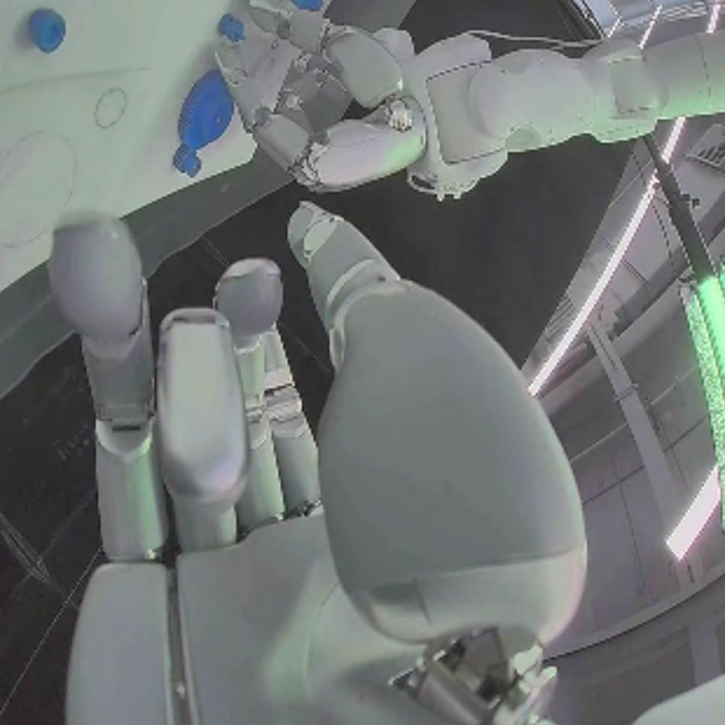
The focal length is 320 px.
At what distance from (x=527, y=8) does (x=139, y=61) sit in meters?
0.813

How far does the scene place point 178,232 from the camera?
338 mm

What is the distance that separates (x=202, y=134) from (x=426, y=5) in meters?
0.654

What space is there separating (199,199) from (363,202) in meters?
0.608

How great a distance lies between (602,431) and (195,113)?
2.902 metres

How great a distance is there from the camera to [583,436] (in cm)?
226.6

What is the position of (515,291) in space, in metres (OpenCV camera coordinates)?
(0.515, -0.182, 0.983)

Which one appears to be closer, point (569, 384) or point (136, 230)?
point (136, 230)

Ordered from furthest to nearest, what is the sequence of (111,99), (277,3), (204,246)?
(204,246)
(277,3)
(111,99)

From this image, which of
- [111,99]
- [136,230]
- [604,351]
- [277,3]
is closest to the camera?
[111,99]

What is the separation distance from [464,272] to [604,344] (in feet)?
7.081

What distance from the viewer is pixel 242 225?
0.851 metres

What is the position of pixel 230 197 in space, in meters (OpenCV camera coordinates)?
(-0.200, -0.199, 0.426)

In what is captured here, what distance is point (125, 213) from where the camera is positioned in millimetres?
213

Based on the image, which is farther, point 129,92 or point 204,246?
point 204,246

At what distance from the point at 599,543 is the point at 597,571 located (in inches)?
6.48

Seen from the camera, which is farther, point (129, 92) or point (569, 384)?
point (569, 384)

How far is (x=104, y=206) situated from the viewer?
7.19 inches

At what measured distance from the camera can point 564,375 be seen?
8.463 feet

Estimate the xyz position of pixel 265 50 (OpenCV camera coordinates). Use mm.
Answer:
(-93, -245, 240)

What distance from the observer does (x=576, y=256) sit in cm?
92.6

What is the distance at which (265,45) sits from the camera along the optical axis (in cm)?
23.4

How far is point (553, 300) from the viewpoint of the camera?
998 mm
